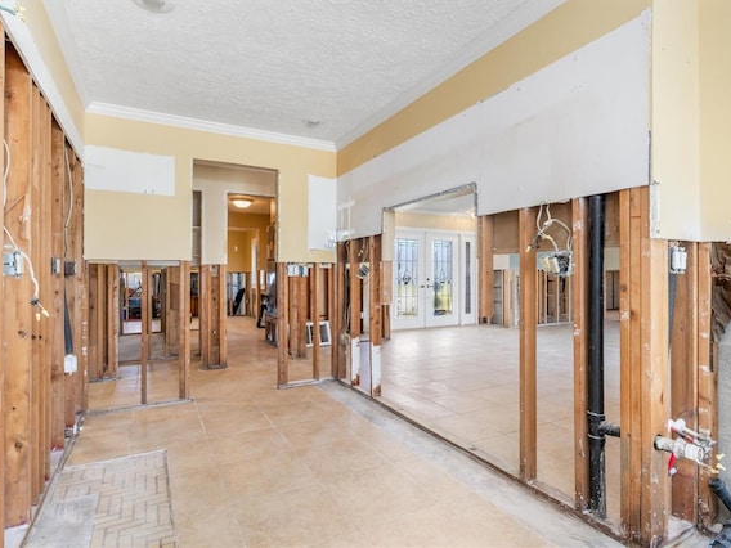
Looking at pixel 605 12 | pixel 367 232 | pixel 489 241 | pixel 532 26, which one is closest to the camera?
pixel 605 12

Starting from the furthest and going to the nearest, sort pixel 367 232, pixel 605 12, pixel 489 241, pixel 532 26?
pixel 367 232
pixel 489 241
pixel 532 26
pixel 605 12

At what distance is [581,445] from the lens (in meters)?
2.19

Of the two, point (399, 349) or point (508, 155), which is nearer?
point (508, 155)

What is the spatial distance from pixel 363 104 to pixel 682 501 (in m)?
3.64

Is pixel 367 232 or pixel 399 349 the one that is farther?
pixel 399 349

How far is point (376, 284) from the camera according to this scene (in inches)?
168

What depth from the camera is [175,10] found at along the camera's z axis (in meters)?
2.55

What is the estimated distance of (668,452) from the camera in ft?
6.23

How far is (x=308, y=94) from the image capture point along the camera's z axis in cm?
369

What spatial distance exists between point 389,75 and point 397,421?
287cm

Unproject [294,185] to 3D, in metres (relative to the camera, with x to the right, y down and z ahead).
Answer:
(-0.81, -1.01, 4.85)

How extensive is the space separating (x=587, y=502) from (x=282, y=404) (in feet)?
9.07

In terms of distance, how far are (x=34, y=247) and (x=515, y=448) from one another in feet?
10.7

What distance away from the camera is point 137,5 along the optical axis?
98.6 inches

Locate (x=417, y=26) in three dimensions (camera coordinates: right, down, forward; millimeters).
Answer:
(333, -1574, 2684)

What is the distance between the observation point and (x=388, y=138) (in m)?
4.05

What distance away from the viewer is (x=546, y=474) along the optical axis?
8.75 feet

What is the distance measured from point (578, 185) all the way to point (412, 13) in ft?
4.70

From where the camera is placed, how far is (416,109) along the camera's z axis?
3.62 meters

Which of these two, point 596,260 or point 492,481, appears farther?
point 492,481

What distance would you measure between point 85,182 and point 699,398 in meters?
4.82

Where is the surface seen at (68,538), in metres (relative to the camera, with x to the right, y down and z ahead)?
(-1.44, 1.28, 2.08)
